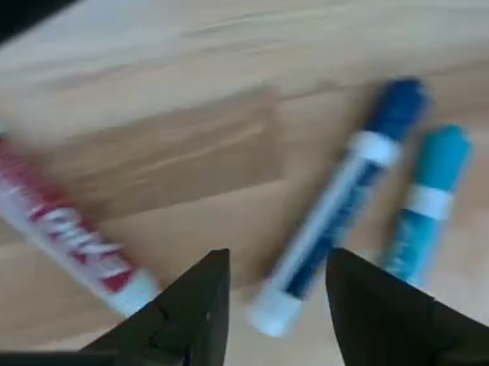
For a robot that picked up the light blue marker located at <422, 200>, which way would it carry it to reach the red-and-white marker located at <35, 213>, left or right in the frame?
left

Would moving right or moving left take the gripper toward the dark blue marker located at <337, 206>?
right

